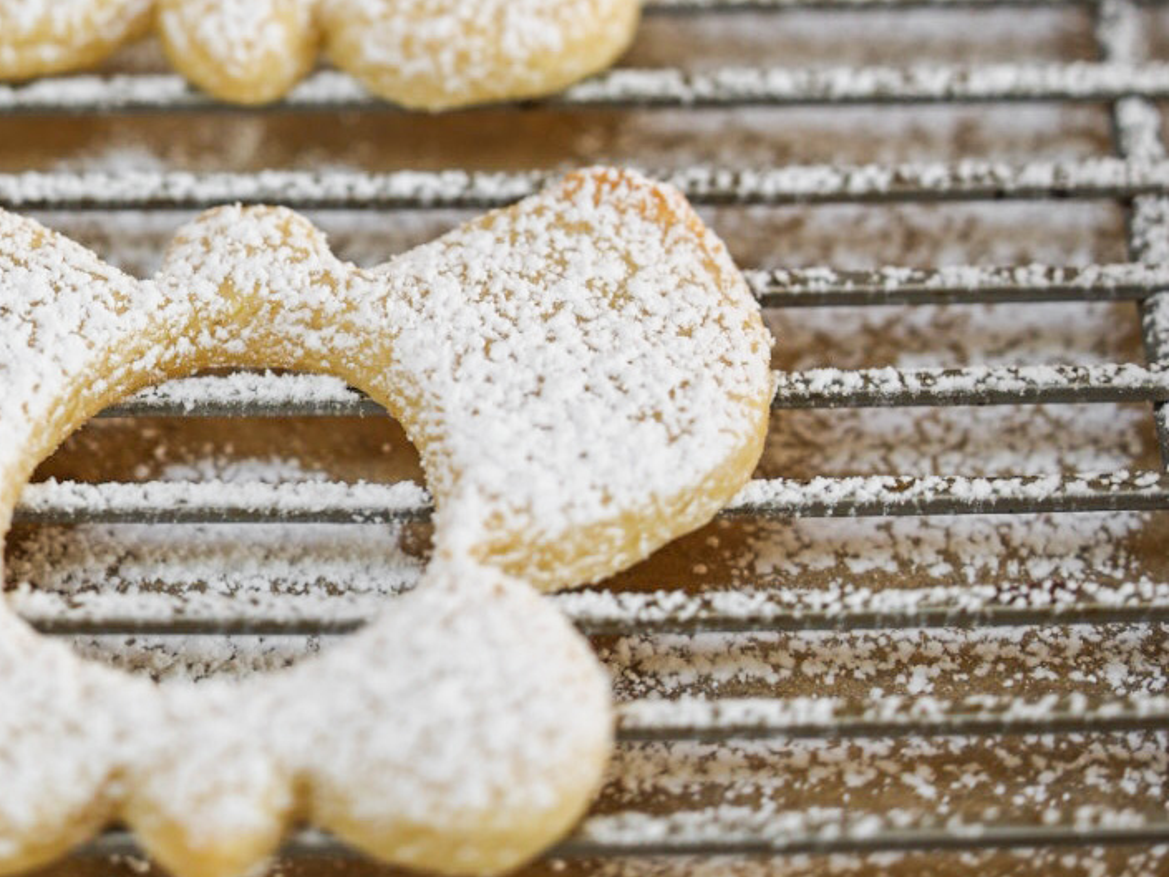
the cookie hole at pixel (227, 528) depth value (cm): 36
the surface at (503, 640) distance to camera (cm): 33
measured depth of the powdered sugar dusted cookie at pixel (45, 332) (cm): 35
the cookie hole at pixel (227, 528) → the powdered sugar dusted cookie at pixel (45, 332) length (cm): 2
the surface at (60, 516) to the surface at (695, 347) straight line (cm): 5
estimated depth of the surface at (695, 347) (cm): 35
